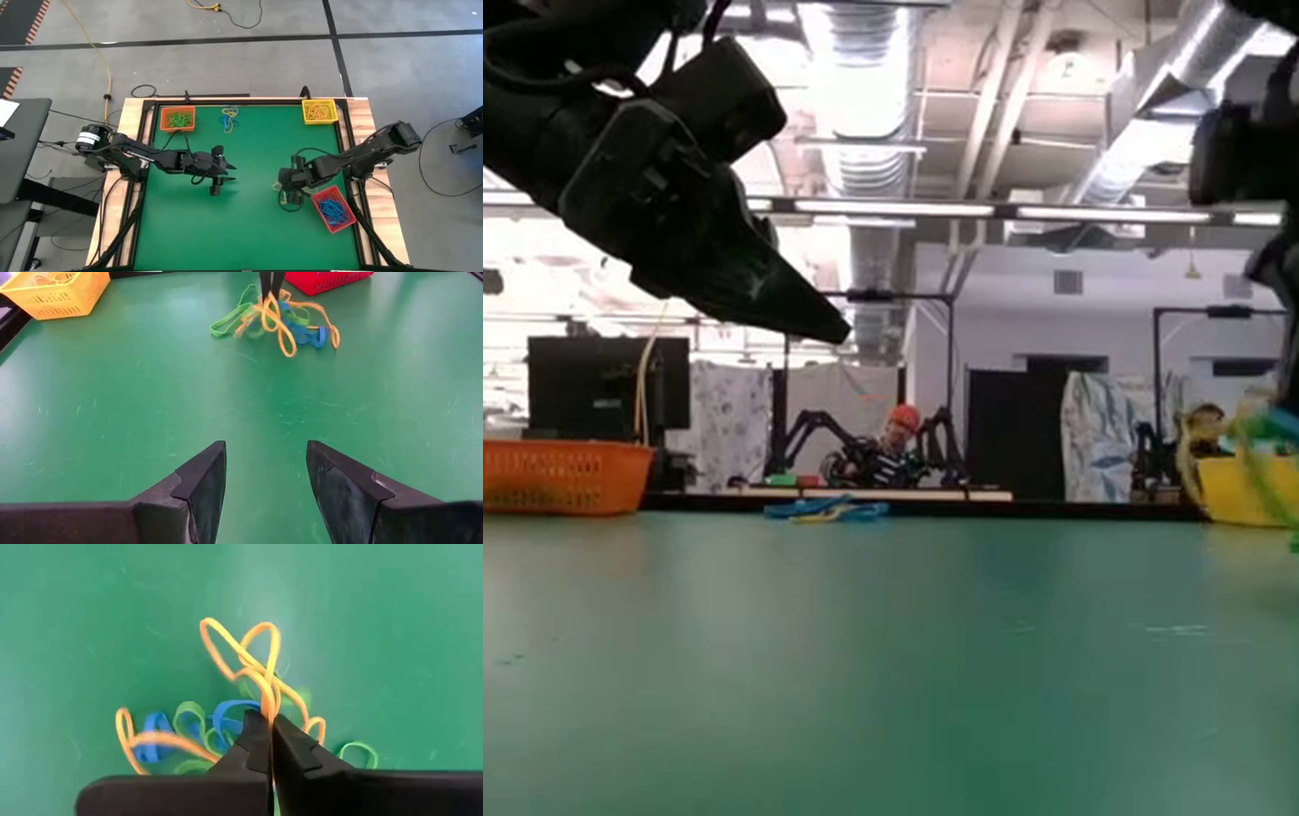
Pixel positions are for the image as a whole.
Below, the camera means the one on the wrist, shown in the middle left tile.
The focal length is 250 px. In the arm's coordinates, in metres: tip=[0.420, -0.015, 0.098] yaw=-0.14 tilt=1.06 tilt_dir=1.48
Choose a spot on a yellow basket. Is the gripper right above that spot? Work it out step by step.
Yellow basket: at (52, 290)
Where the gripper would land: (268, 521)
Gap right in the image: about -0.292 m
Gap up in the image: about 0.303 m
Image right, in the arm's axes = (cos(yaw), sin(yaw)) = (cos(-0.14), sin(-0.14)) = (0.990, -0.140)
Image up, in the arm's axes = (-sin(yaw), cos(yaw)) = (0.140, 0.990)
Move = gap right * image right + gap up * image up = -0.292 * (0.990, -0.140) + 0.303 * (0.140, 0.990) = (-0.247, 0.341) m
Target = tip + move = (0.420, -0.015) + (-0.247, 0.341) = (0.173, 0.326) m
Length of the move = sqrt((-0.247)^2 + 0.341^2) = 0.421 m
Lined up (within 0.02 m)? 0.421 >= 0.02, so no
